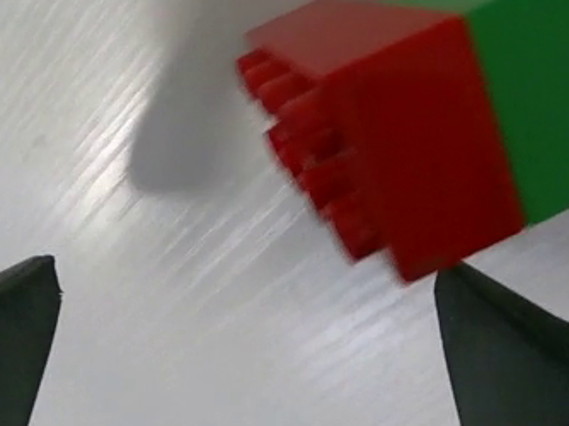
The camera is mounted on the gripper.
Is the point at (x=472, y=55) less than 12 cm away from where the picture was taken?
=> yes
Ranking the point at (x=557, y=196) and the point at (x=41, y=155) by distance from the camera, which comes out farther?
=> point at (x=41, y=155)
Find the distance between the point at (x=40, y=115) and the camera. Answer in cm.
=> 16.2
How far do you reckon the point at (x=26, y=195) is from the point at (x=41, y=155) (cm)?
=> 1.3
